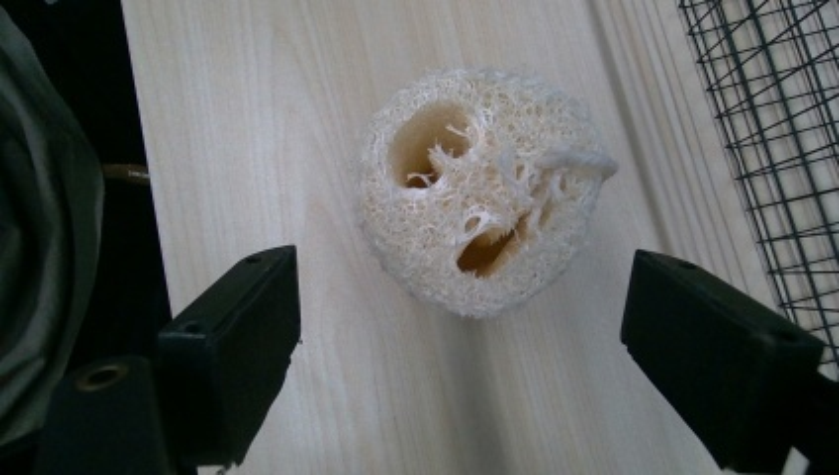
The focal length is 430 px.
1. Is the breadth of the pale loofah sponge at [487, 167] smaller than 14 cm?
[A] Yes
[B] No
[A] Yes
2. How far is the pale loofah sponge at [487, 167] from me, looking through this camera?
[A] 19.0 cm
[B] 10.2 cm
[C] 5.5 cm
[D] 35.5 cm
[B] 10.2 cm
